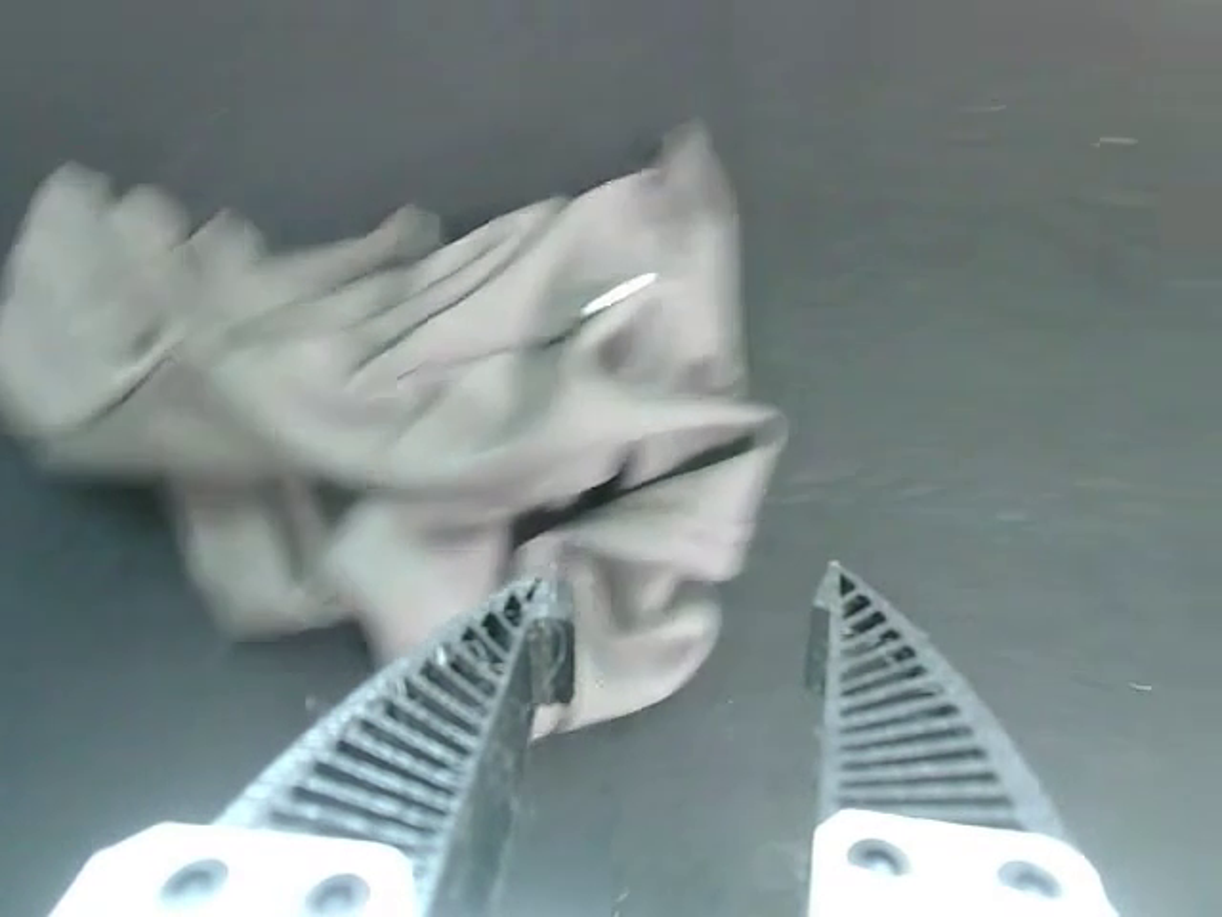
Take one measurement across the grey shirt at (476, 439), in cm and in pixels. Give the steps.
Real size ≈ 23.4 cm
Edge pixels: (55, 466), (779, 420)
Size in pixels = √((779 − 55)² + (466 − 420)²) = 725 px
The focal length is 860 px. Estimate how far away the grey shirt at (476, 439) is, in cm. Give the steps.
Depth = focal length × real size / size in pixels = 860 × 23.4 / 725 = 27.8 cm
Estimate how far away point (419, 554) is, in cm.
24.6
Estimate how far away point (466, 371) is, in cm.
25.6
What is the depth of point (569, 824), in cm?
25.8
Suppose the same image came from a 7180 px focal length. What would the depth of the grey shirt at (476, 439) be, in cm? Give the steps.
Depth = focal length × real size / size in pixels = 7180 × 23.4 / 725 = 231.7 cm
